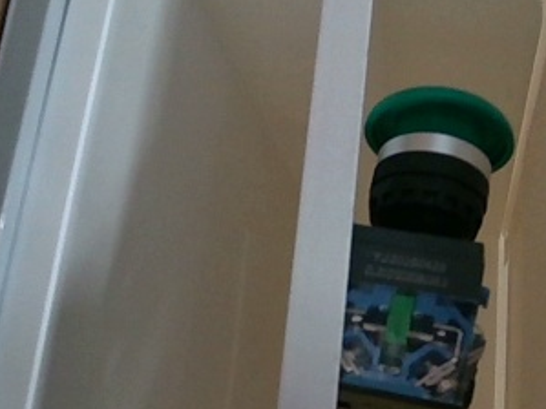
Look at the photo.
I'd like the distance from the camera to the surface at [46, 251]. Give it in cm. Tell me briefly. -> The depth of the surface at [46, 251] is 17.7 cm.
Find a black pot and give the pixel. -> There isn't a black pot in this view.
Can you see the green-capped button? -> yes
I'd like to know the distance between the can @ [243, 131] and the surface at [63, 59]. Give it in cm. Tell me briefly. -> There isn't a can in this view.
Estimate the camera's range to the surface at [152, 340]. Give it in cm. Use a full sentence. -> Measured from the camera, the surface at [152, 340] is 23.1 cm away.
